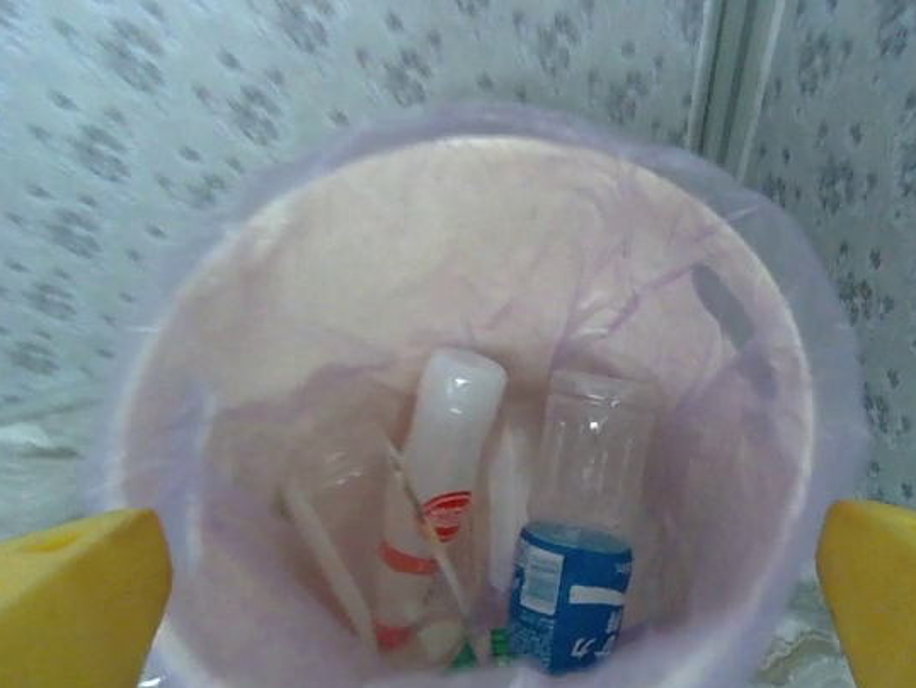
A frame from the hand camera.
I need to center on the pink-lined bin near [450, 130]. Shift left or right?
Left, that's it.
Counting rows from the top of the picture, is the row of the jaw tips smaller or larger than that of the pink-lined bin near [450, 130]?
The row number is larger for the jaw tips.
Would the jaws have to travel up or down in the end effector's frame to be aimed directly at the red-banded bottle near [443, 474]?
The gripper should go down.
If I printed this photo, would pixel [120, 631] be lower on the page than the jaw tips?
Yes.
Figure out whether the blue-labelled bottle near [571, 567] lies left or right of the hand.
Confirmed: right.
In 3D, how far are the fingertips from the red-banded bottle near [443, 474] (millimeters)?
approx 341 mm
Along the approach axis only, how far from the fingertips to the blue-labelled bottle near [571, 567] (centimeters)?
19.2 cm from the fingertips.
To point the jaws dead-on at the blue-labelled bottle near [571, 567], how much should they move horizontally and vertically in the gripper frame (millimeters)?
Shift 45 mm right and 220 mm down.
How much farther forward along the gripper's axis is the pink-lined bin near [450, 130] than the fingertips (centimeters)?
Roughly 27.1 cm ahead of the tips.
